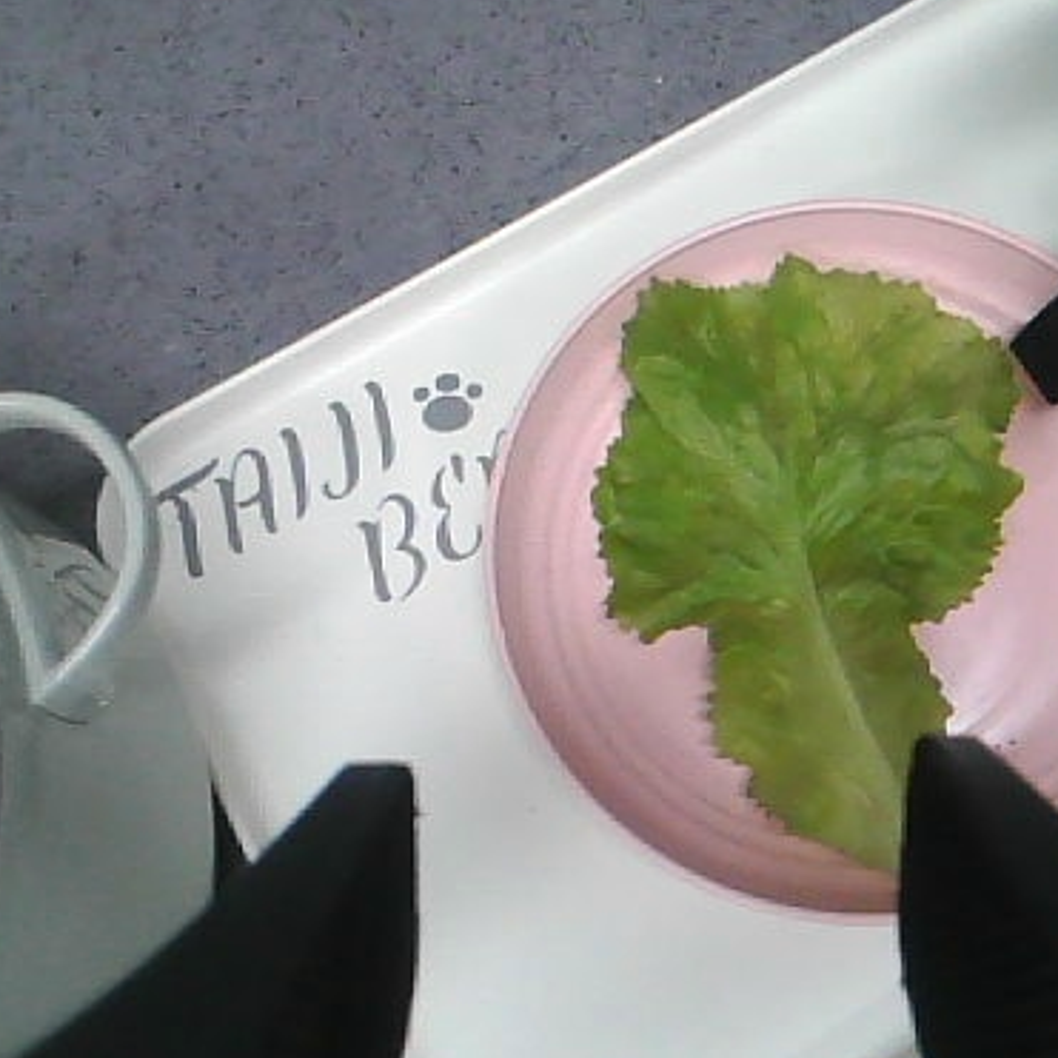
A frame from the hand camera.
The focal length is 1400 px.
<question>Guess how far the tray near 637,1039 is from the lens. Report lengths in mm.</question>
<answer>359 mm.</answer>
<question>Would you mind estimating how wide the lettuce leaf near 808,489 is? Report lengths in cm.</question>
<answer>Around 10.9 cm across.</answer>
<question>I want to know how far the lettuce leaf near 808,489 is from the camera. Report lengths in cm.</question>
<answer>It's about 38.8 cm away.</answer>
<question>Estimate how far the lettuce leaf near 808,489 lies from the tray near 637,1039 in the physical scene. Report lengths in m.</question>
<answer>Around 0.150 m, point to point.</answer>
